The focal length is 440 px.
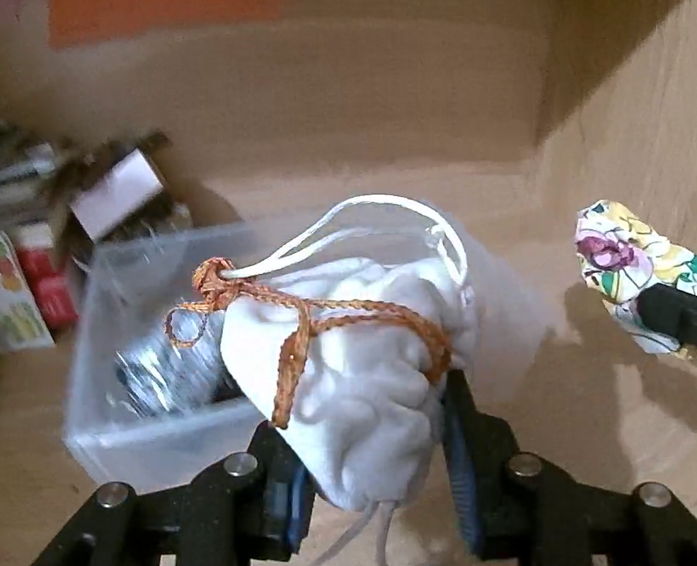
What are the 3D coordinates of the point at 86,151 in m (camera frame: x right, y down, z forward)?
(-0.235, -0.114, 0.324)

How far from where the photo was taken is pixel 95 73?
291 mm

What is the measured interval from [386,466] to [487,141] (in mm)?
466

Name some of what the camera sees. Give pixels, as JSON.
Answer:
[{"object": "clear plastic bin", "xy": [151, 383]}]

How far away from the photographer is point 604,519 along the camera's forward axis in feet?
0.199

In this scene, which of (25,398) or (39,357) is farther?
(39,357)

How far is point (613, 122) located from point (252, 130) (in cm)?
36.4

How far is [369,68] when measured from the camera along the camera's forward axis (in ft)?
1.250

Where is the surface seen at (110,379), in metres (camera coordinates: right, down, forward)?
(-0.119, 0.048, 0.190)

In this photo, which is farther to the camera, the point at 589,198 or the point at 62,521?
the point at 589,198

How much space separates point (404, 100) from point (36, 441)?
0.435 m

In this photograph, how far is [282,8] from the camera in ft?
1.052

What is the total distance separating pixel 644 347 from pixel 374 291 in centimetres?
13.5

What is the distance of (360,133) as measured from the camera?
0.416 meters

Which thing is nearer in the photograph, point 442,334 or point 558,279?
point 442,334

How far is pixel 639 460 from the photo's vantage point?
21.4 cm

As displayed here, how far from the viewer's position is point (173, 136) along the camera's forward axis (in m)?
0.350

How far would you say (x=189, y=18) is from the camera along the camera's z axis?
29.7cm
